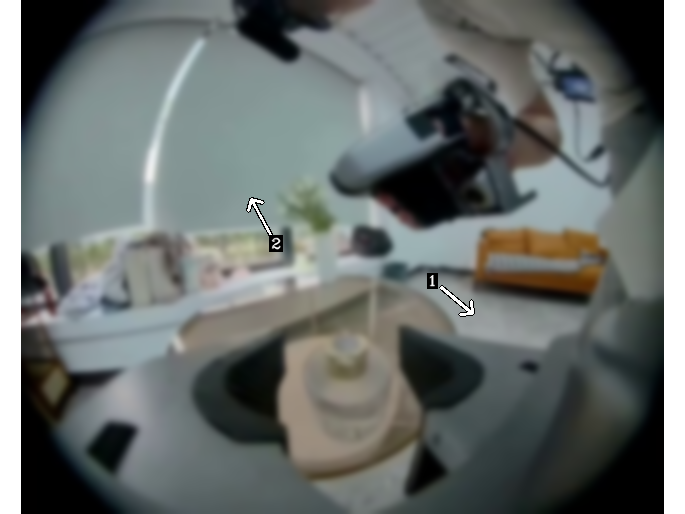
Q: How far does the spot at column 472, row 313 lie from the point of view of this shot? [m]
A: 1.0
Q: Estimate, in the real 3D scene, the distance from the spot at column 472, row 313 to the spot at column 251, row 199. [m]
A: 1.9
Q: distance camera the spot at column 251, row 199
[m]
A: 0.8
